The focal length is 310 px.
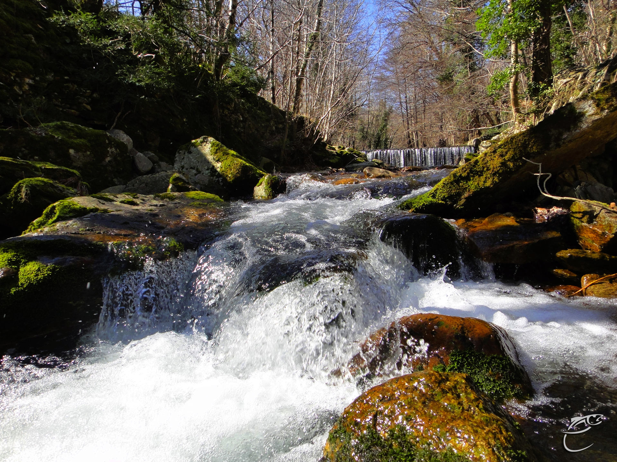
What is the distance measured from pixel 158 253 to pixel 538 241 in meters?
4.65

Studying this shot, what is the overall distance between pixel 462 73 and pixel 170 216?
13.2 metres

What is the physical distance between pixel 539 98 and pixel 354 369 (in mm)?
8493

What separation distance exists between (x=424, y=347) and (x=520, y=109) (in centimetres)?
881

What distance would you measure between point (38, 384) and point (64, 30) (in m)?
9.57

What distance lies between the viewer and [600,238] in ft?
12.4

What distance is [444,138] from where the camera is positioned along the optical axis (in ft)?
75.8

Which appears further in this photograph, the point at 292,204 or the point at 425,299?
the point at 292,204

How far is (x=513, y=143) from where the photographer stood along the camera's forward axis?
4.39m

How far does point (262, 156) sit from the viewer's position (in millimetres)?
12852

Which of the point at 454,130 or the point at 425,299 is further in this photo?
the point at 454,130

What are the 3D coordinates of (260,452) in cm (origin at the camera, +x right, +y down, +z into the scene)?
(-27, 126, 177)

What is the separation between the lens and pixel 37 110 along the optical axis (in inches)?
264

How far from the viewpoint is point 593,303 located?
10.9 ft

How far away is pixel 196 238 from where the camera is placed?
4066 mm

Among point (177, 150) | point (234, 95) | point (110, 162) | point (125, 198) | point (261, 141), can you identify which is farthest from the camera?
point (261, 141)

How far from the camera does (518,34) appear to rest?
724 cm

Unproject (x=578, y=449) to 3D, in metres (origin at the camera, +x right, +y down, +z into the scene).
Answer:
(1.36, 1.10, 1.58)

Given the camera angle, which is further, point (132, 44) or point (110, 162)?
point (132, 44)

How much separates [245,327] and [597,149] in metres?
5.88

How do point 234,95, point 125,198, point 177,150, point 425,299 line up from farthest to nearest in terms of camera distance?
point 234,95 > point 177,150 > point 125,198 > point 425,299

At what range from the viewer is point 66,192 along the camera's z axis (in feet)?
14.6

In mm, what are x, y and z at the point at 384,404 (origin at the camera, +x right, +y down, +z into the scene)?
(378, 862, 1553)
